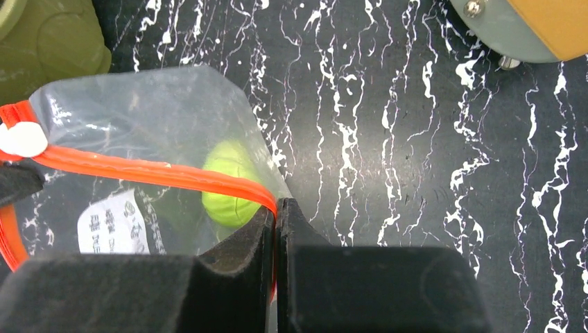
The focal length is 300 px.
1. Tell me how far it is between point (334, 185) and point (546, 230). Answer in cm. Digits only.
28.5
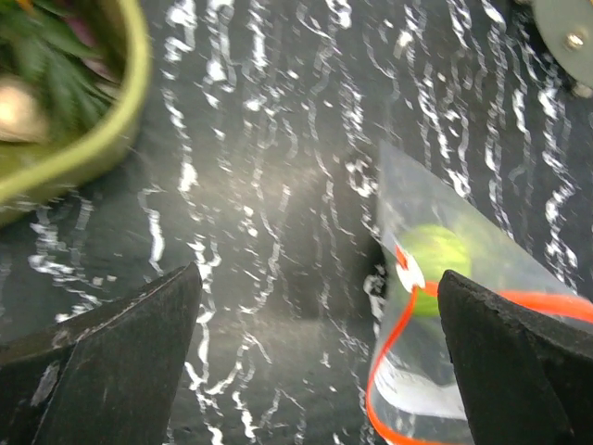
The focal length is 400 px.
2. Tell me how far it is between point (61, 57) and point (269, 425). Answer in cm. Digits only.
38.1
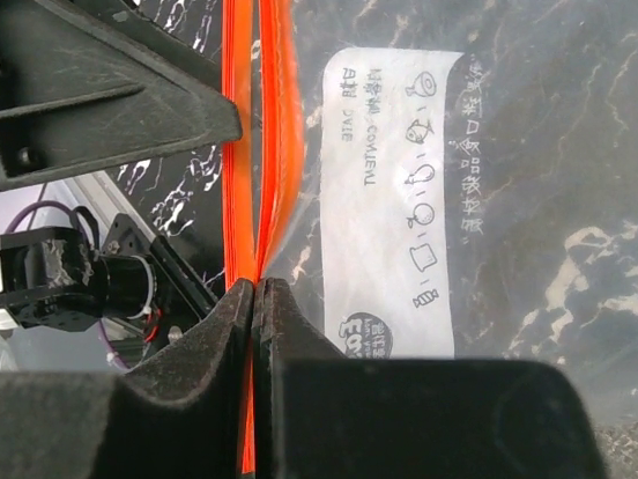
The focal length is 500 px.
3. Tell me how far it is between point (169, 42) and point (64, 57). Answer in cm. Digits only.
6.6
